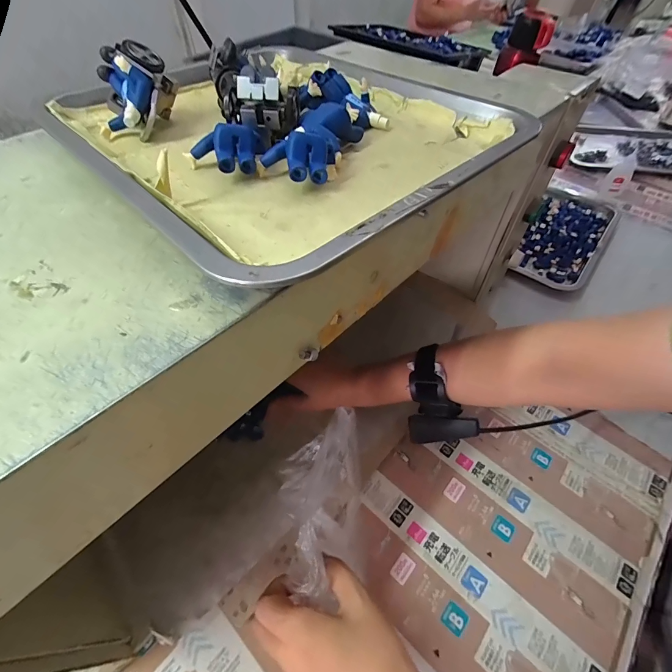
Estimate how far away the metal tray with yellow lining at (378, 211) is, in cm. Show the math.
Endpoints: (47, 130), (539, 130)
Physical span ≈ 36.1 cm
Span in the image = 539 - 47 = 492 px
Focal length ≈ 340 px
Distance = focal length · physical span / span in the image = 340 · 36.1 / 492 = 24.9 cm
